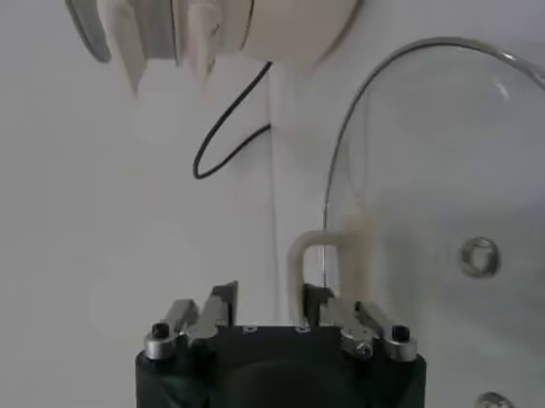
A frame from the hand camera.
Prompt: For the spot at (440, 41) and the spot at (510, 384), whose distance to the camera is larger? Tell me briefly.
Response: The spot at (440, 41) is further away.

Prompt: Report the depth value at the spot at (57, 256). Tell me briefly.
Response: 0.514 m.

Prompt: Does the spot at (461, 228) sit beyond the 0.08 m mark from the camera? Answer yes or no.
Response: Yes.

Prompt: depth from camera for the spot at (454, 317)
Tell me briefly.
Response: Approximately 0.201 m.

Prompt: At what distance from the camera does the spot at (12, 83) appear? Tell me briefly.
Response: The spot at (12, 83) sits about 0.521 m away.

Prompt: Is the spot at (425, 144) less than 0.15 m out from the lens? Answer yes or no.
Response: No.

